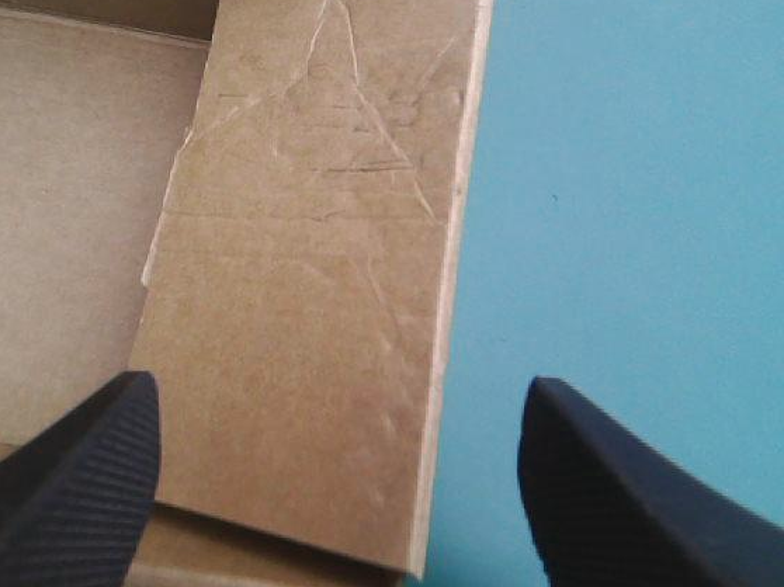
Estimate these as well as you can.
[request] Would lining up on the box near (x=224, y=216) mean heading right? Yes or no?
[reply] no
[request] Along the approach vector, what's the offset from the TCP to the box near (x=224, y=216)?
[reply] ~83 millimeters
